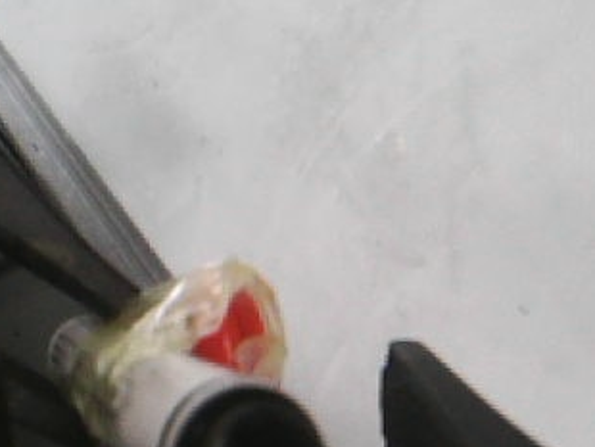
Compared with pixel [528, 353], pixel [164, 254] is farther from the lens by 6 cm.
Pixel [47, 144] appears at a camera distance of 33 cm.
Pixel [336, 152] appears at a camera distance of 27 cm.
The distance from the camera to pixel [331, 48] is 27 cm.
